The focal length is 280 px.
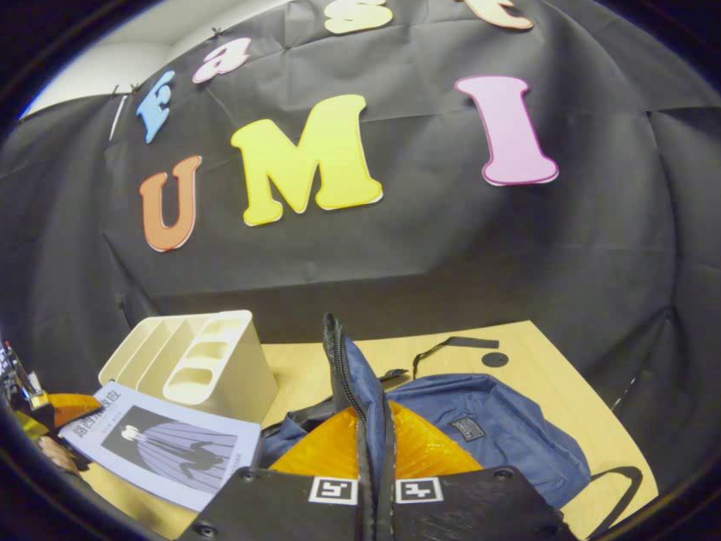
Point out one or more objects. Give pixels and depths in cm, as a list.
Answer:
- black strap (458, 342): 58.5 cm
- blue schoolbag (496, 432): 26.2 cm
- bookshelf (199, 371): 35.3 cm
- wooden table (556, 380): 38.1 cm

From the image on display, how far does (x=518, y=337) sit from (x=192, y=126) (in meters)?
1.135

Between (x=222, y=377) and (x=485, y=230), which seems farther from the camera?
(x=485, y=230)

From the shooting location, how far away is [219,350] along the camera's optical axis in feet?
1.300

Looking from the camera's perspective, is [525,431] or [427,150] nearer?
[525,431]

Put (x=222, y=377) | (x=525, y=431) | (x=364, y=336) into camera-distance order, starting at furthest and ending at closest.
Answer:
(x=364, y=336) → (x=222, y=377) → (x=525, y=431)

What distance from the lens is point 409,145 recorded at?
0.531 metres

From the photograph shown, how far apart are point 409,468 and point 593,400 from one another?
46.8cm

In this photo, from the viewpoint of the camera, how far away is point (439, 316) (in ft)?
2.056

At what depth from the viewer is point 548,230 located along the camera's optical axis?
0.503m

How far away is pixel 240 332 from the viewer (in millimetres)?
411

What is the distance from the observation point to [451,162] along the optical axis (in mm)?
512

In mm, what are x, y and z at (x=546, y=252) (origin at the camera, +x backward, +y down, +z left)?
(-522, -58, -403)

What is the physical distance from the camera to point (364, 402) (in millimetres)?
122

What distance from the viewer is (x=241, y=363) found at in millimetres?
386

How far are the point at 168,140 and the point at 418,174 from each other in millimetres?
839

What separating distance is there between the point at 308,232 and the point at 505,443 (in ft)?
1.924

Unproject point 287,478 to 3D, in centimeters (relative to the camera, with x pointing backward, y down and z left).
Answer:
(-5.8, 6.7, 2.3)
